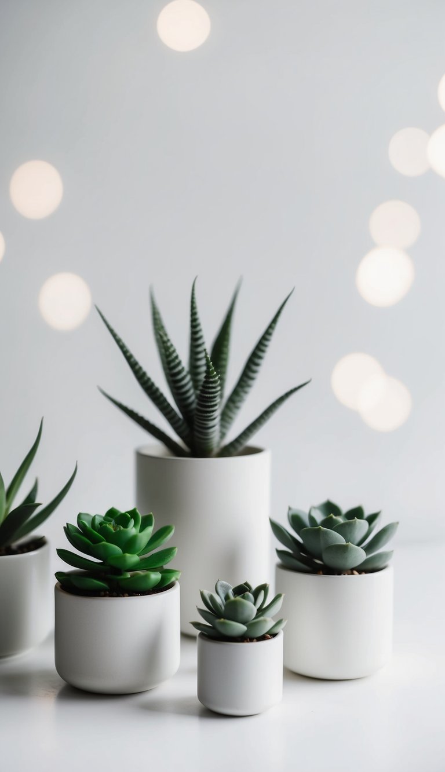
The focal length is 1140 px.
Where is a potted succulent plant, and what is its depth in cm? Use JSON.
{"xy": [204, 454], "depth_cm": 85.3}
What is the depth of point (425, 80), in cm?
110.3
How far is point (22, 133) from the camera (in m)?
0.968
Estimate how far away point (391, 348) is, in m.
1.108
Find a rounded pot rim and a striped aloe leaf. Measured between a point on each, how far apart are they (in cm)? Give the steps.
Rounded pot rim: pixel (167, 456), depth ≈ 85.2 cm
Striped aloe leaf: pixel (249, 374), depth ≈ 85.8 cm
Offset across the image ≈ 8.7 cm
Depth offset = 85.8 - 85.2 = 0.6 cm
Distance = sqrt(offset across the image^2 + depth offset^2) = sqrt(8.7^2 + 0.6^2) = 8.7 cm
